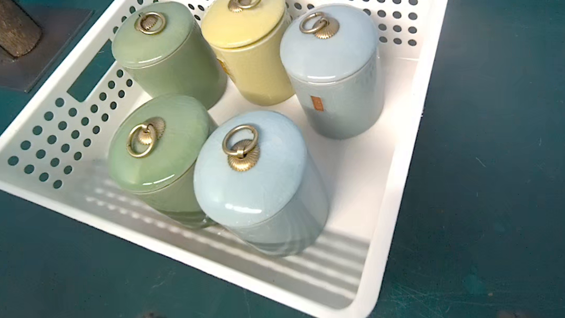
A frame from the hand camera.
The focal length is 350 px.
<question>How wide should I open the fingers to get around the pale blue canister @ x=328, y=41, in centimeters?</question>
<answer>7.1 cm</answer>
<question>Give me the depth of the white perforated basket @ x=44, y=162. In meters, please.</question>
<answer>0.326 m</answer>
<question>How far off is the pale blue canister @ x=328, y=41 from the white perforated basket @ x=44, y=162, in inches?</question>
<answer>11.1 in</answer>
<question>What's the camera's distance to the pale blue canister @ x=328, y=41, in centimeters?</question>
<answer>27.9 cm</answer>
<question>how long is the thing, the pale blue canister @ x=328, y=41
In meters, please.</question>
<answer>0.108 m</answer>
